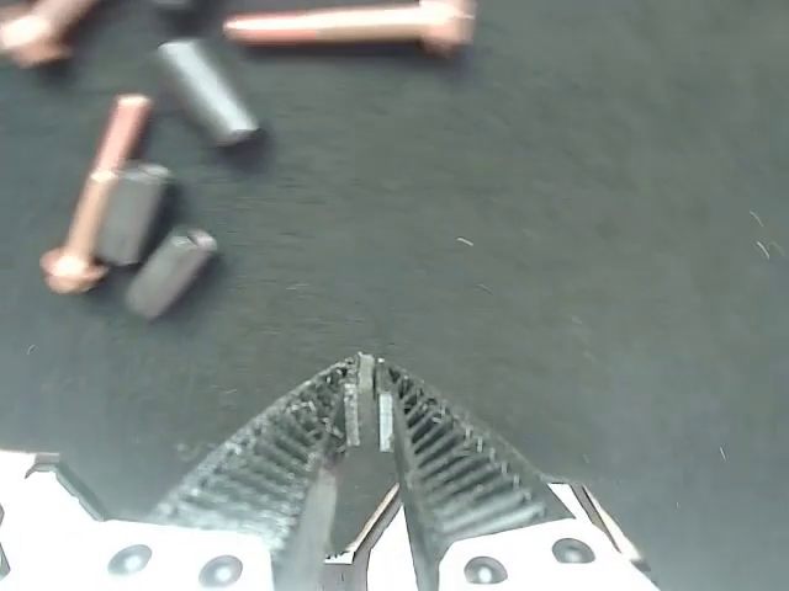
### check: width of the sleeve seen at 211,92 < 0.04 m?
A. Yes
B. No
A.

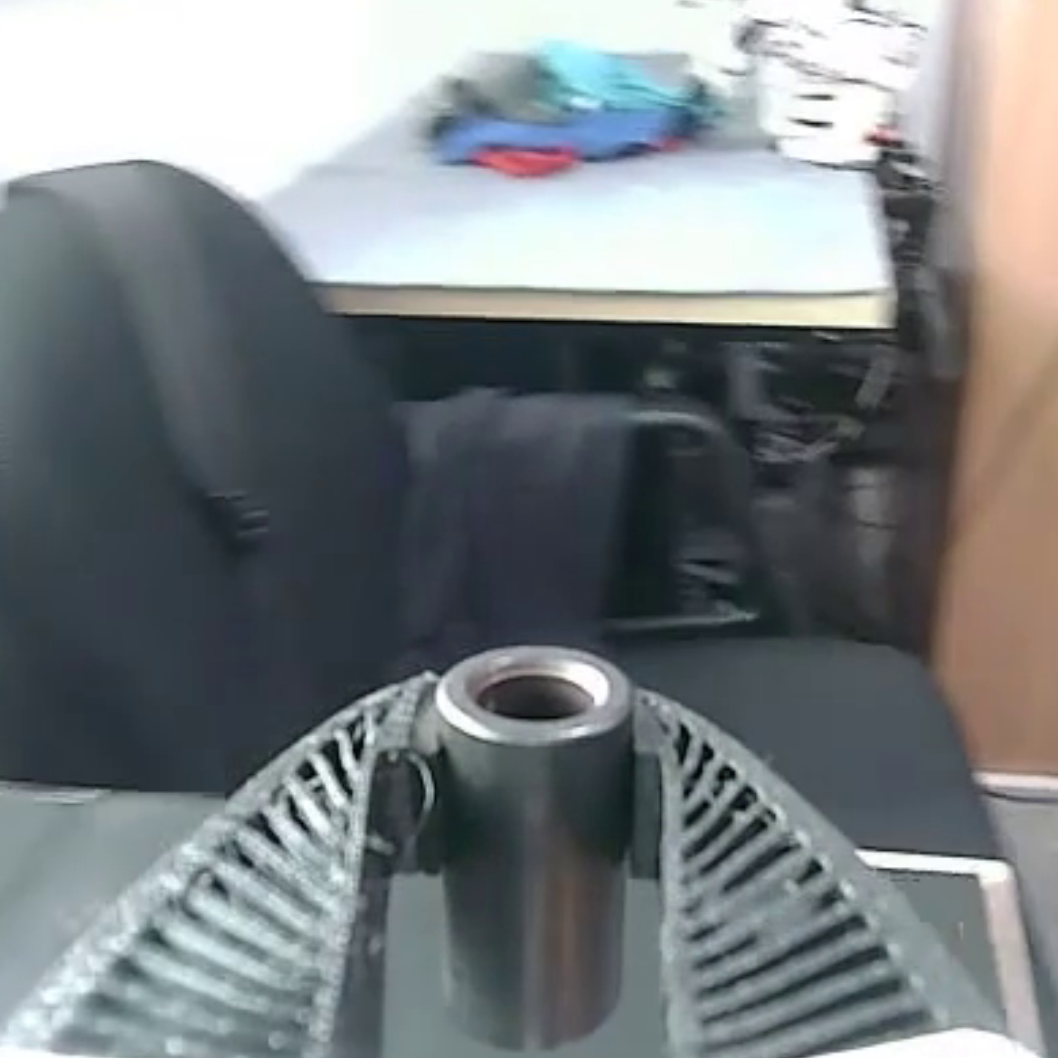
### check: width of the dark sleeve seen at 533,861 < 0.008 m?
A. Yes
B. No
B.

